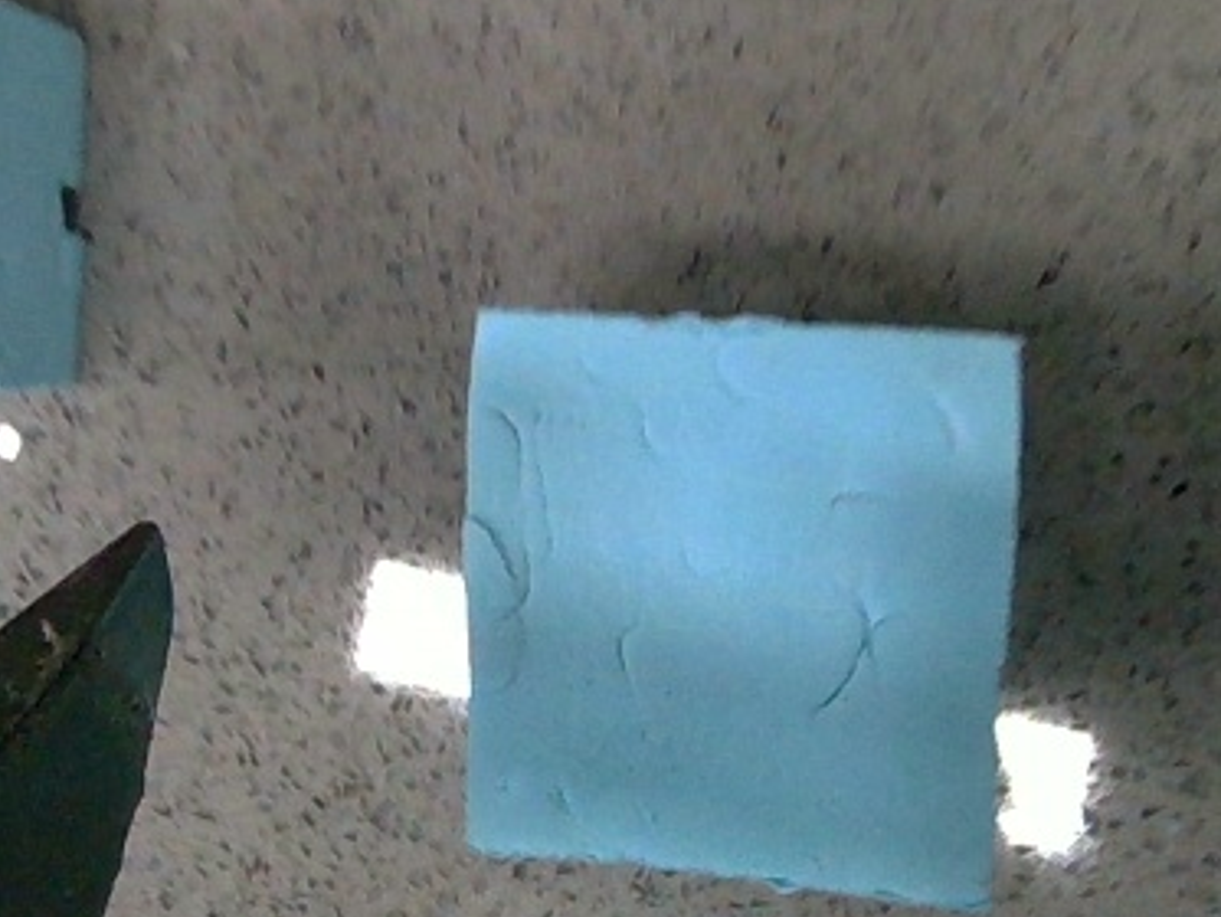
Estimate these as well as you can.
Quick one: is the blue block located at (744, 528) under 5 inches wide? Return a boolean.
True
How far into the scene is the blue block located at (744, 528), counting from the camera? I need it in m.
0.14
